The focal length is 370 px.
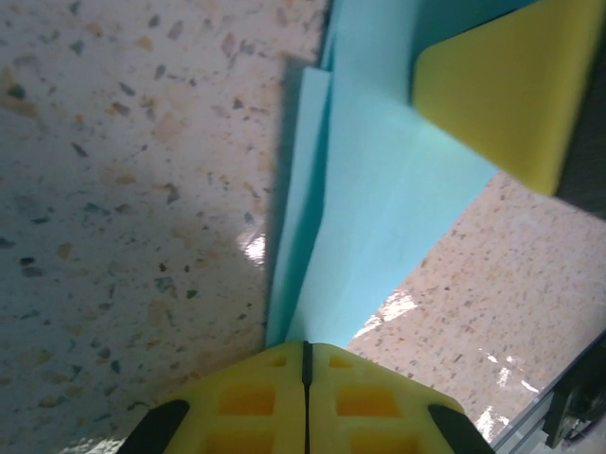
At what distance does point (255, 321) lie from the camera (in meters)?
0.087

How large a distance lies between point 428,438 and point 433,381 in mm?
111

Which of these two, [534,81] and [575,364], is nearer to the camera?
[534,81]

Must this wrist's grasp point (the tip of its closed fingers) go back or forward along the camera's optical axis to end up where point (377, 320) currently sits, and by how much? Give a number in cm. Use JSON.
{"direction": "forward", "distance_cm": 2.3}

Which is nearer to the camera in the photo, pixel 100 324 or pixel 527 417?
pixel 100 324

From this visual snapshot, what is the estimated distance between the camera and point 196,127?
0.065 meters

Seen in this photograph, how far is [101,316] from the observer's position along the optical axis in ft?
0.215

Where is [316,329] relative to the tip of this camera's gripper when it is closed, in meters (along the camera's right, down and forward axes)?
(0.002, -0.006, 0.006)

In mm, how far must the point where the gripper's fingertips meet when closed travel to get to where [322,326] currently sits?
11

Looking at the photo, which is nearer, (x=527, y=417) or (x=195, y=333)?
(x=195, y=333)

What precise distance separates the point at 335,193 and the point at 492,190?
0.248 ft

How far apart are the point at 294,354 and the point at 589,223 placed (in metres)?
0.212

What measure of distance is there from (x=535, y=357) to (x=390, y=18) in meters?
0.230

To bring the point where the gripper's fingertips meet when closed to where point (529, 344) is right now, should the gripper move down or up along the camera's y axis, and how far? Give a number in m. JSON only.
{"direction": "down", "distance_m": 0.035}

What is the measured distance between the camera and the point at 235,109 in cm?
6.8

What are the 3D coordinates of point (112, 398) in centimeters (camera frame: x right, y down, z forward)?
(-3.7, 3.4, 7.2)

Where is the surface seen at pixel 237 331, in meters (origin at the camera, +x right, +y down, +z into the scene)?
(-0.015, 0.024, 0.084)

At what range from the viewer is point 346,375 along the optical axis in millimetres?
72

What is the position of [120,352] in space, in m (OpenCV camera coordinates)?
(-0.035, 0.024, 0.070)

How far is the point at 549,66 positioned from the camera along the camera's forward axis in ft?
0.201

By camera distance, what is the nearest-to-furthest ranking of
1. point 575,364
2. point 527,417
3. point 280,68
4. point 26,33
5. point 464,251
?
point 26,33
point 280,68
point 464,251
point 527,417
point 575,364

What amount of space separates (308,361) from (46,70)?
0.067 metres

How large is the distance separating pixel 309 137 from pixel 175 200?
0.031m

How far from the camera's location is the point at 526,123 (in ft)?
0.218

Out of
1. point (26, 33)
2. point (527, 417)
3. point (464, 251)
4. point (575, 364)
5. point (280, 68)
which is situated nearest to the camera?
point (26, 33)

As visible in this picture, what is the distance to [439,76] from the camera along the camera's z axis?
0.267ft

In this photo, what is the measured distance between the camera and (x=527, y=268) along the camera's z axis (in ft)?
0.575
